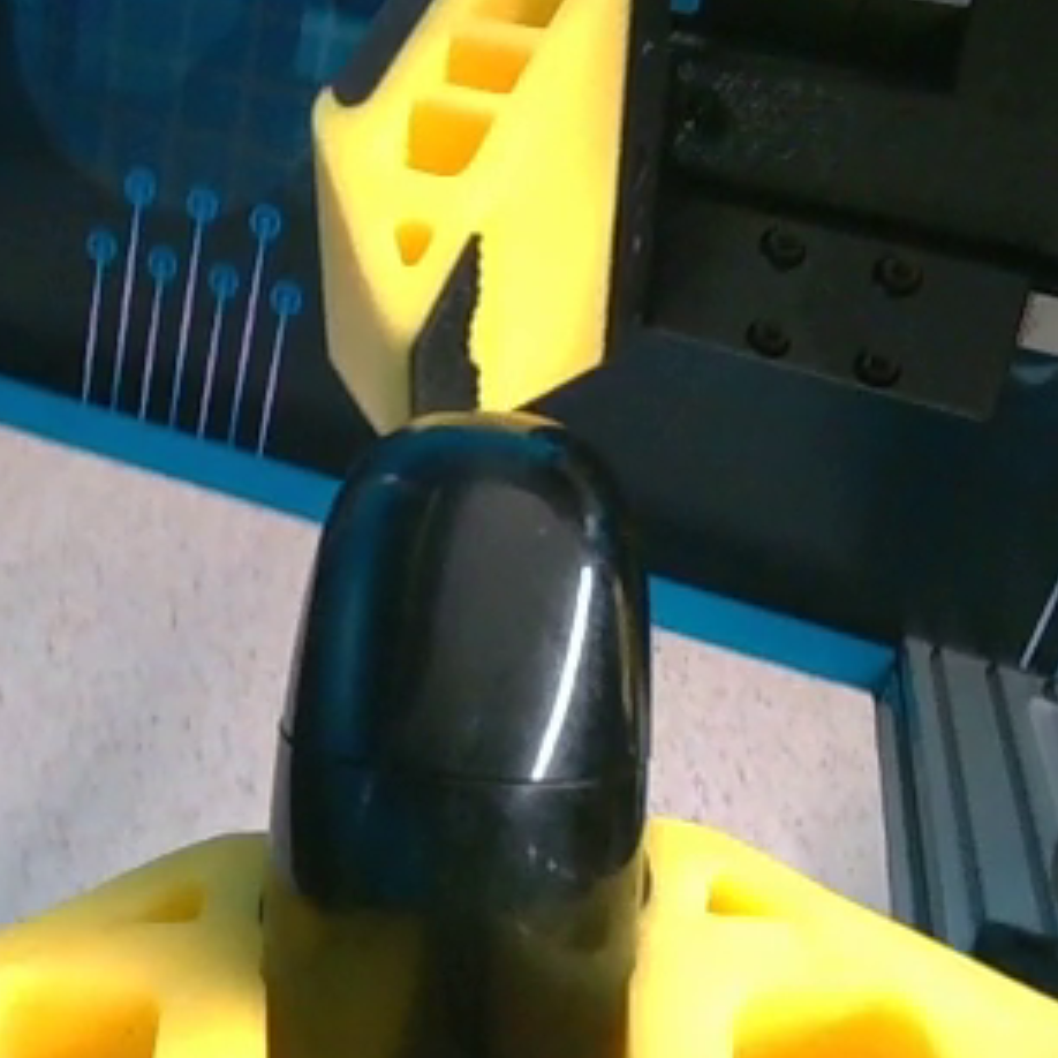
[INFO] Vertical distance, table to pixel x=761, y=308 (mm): 293
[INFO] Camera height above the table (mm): 349
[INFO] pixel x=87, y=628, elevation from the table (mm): 0
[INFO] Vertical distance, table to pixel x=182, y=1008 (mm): 293
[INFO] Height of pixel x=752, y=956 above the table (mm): 298
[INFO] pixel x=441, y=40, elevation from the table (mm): 325
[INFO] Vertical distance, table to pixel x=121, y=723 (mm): 0
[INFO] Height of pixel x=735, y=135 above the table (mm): 315
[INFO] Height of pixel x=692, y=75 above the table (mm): 322
